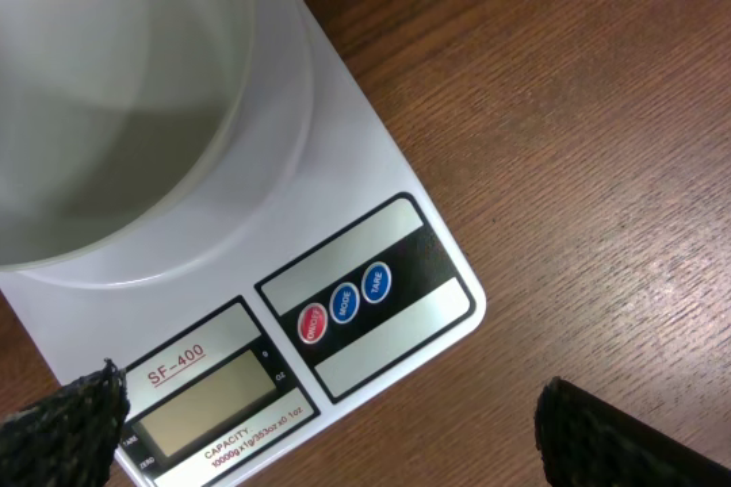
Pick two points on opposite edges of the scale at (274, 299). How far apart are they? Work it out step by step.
Real size ≈ 15.2 cm
Opposite edges: (54, 374), (397, 149)
Size in the image = sqrt((397 - 54)^2 + (374 - 149)^2) = 410 px
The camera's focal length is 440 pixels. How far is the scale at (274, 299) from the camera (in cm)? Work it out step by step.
Distance from the camera = focal length * real size / size in the image = 440 * 15.2 / 410 = 16.3 cm
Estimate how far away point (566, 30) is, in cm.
19.4
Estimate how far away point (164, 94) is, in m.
0.145
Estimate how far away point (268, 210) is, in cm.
16.3
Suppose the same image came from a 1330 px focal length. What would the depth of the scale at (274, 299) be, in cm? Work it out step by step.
Distance from the camera = focal length * real size / size in the image = 1330 * 15.2 / 410 = 49.3 cm
